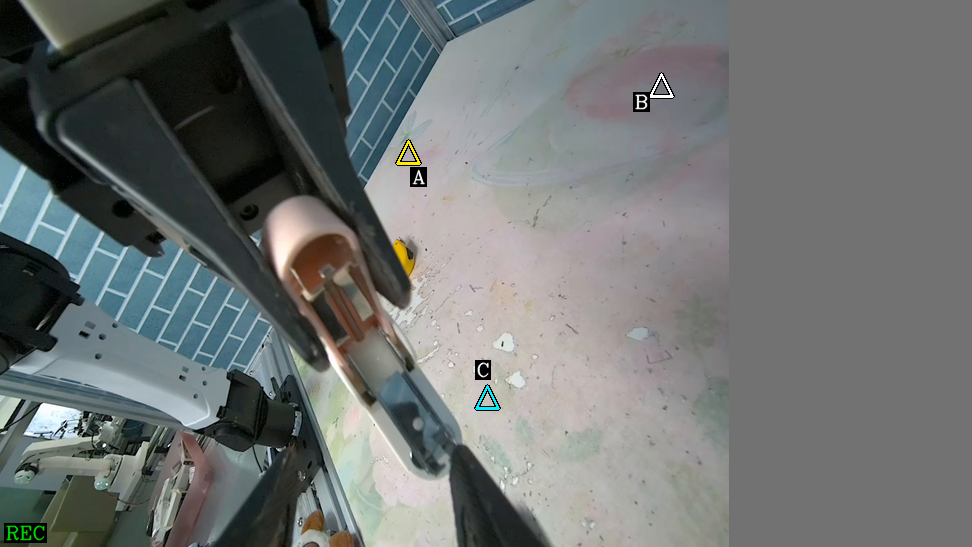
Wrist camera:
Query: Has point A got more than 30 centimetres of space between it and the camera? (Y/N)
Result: Y.
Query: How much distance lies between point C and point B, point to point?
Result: 31 centimetres.
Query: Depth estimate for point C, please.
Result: 28 centimetres.
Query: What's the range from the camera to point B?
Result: 29 centimetres.
